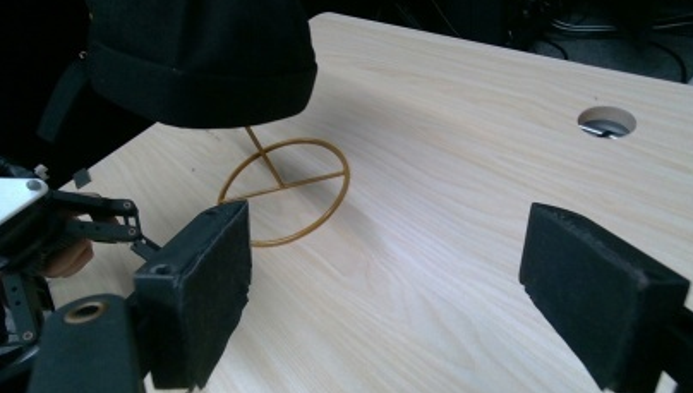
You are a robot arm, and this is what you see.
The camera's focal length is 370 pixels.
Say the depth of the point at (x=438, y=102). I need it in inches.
About 18.0 inches from the camera.
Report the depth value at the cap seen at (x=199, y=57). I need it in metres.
Roughly 0.222 metres.
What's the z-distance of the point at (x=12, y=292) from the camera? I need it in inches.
Estimated at 10.1 inches.
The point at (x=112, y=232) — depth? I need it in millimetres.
Roughly 290 millimetres.
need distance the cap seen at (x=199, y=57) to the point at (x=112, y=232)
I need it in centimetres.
I'd say 16.1 centimetres.
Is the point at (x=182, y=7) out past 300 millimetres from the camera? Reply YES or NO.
NO
